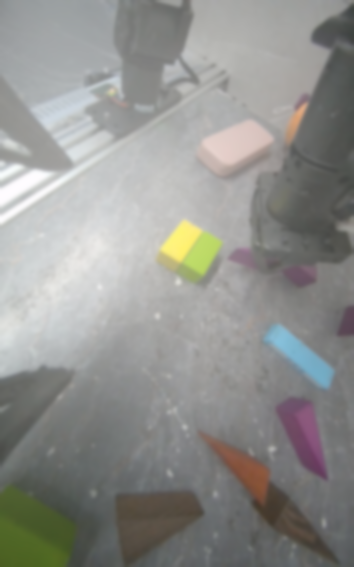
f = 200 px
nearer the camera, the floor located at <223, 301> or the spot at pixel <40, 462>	the spot at pixel <40, 462>
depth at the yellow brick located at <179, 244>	24.5 centimeters
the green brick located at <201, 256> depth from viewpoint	24.7 centimeters
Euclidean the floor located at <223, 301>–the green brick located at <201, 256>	6.8 centimeters
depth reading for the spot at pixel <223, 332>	24.9 centimeters
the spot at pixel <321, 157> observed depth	12.5 centimeters
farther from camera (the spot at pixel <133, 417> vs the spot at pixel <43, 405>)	the spot at pixel <133, 417>
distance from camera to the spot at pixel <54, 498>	16.0 centimeters
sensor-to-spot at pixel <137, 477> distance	17.7 centimeters
